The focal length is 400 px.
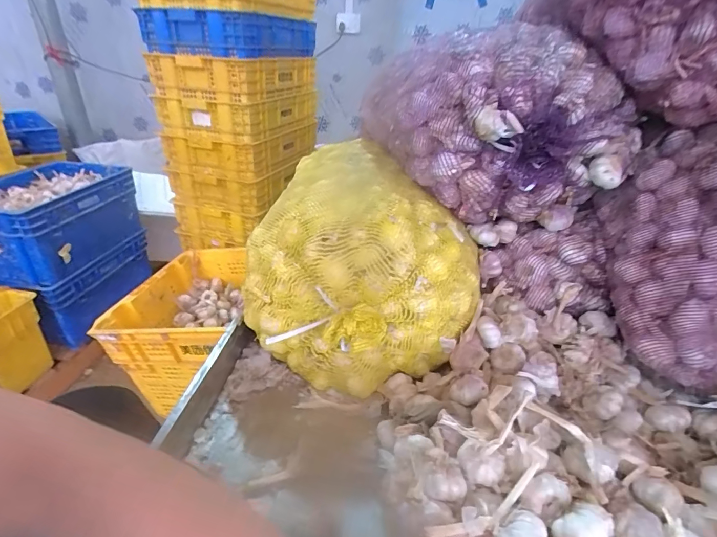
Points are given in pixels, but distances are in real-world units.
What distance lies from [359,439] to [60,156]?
102.86 inches

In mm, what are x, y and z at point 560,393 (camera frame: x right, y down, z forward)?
(257, 159, 510)

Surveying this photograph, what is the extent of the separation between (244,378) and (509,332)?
389mm

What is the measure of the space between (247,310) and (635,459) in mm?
500

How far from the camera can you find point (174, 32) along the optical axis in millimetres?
1382

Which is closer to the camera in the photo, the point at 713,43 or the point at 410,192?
the point at 713,43

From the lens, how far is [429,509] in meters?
0.36

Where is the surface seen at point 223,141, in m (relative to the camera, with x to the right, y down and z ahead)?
(-0.505, -0.472, 1.493)

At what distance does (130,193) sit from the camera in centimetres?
204.2

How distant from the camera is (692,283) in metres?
0.45

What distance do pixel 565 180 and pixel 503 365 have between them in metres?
0.27

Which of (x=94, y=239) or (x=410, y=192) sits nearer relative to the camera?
(x=410, y=192)

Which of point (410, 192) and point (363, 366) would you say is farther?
point (410, 192)

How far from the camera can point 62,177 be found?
6.414 ft

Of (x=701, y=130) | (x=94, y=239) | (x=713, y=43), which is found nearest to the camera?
(x=713, y=43)

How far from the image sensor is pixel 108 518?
228 mm

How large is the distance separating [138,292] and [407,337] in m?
0.83

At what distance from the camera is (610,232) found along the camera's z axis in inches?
22.31

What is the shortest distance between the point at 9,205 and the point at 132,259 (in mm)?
531

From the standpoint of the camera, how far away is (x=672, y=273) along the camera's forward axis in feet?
1.54

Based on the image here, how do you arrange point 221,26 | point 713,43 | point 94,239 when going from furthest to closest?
point 94,239
point 221,26
point 713,43

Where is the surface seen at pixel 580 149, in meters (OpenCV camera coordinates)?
(0.286, -0.154, 0.515)

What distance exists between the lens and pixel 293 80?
1848 millimetres
